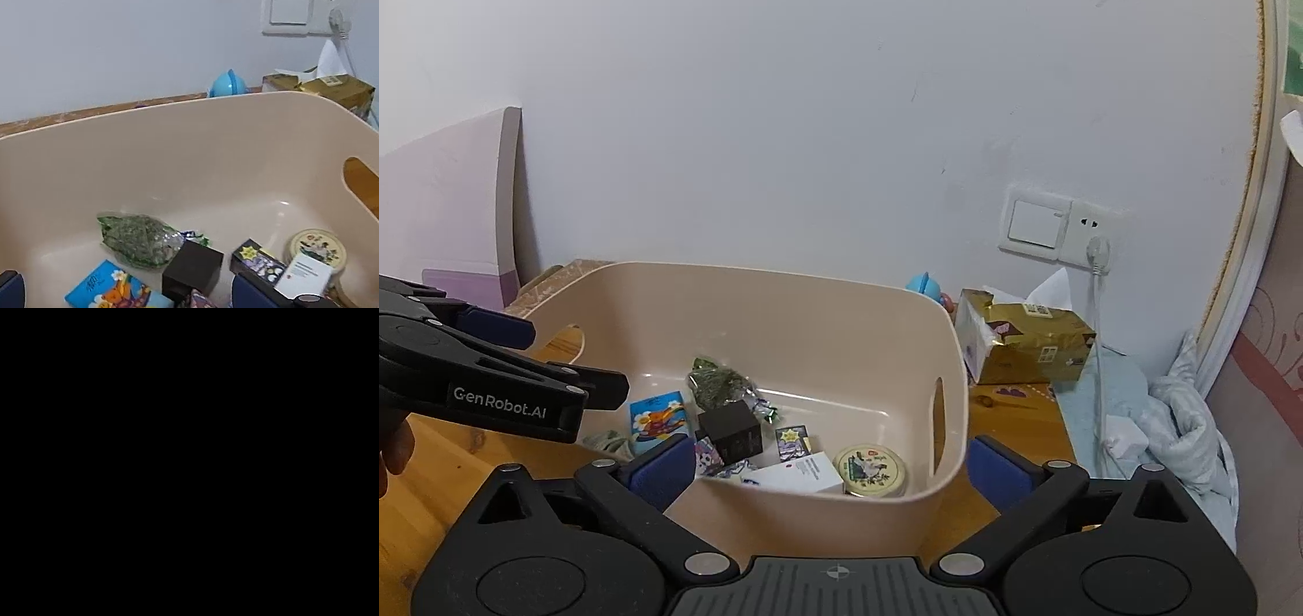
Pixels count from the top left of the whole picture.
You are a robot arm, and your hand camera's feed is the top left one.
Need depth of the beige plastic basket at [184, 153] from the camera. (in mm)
~321 millimeters.
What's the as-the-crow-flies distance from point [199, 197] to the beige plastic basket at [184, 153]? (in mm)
~50 millimeters.
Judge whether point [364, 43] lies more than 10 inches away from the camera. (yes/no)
Yes.
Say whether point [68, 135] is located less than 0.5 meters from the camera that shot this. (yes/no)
Yes.
